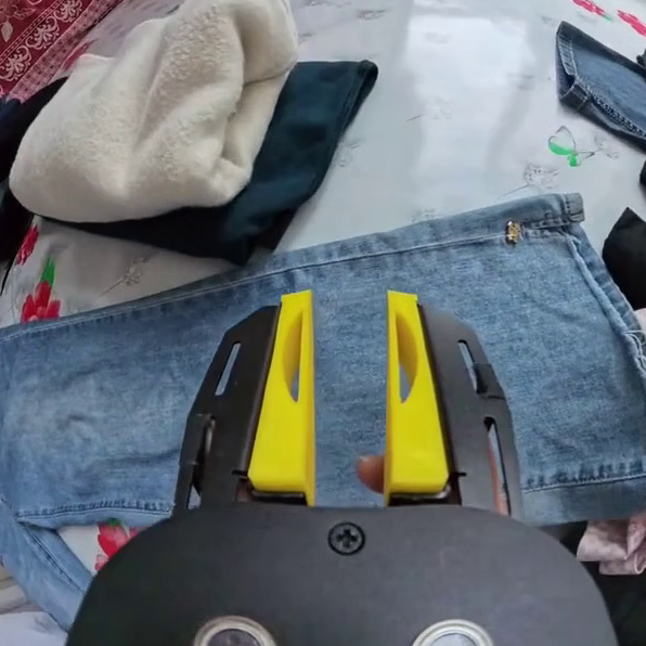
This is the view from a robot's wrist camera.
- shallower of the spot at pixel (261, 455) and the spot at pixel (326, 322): The spot at pixel (261, 455)
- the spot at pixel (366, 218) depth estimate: 22 cm
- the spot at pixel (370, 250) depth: 21 cm
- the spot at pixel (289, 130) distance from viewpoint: 21 cm
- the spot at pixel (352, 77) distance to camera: 22 cm
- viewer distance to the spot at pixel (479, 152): 21 cm
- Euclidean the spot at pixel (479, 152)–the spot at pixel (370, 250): 13 cm
